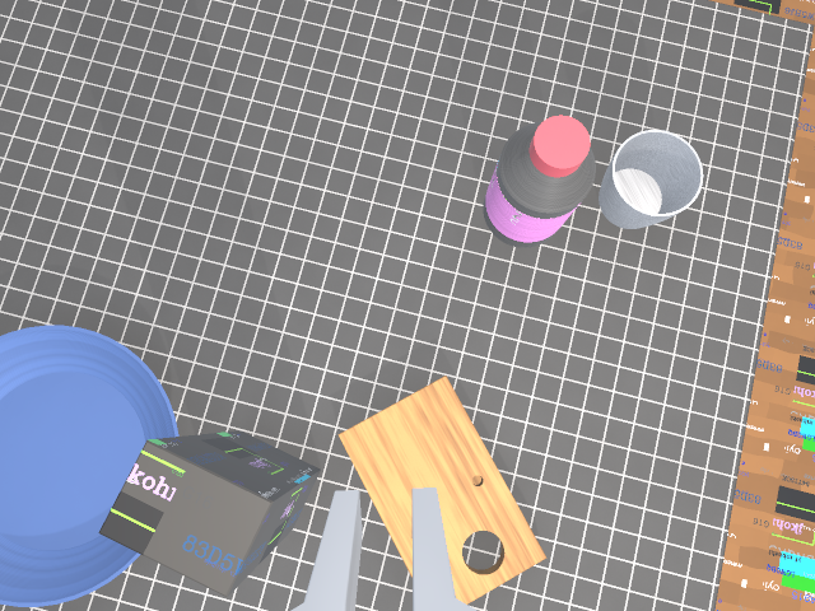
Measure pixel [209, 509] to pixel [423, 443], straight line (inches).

6.9 in.

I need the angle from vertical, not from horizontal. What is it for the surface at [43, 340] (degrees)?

51 degrees.

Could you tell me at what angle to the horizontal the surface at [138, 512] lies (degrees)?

0 degrees.

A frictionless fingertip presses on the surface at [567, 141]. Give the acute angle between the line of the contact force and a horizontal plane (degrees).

90 degrees.

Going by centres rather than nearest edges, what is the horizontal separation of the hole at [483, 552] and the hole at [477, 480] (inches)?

1.7 in.

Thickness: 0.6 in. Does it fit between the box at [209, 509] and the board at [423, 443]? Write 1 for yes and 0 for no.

1

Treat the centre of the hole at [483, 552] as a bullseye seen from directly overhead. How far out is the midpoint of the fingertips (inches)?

3.3 in.

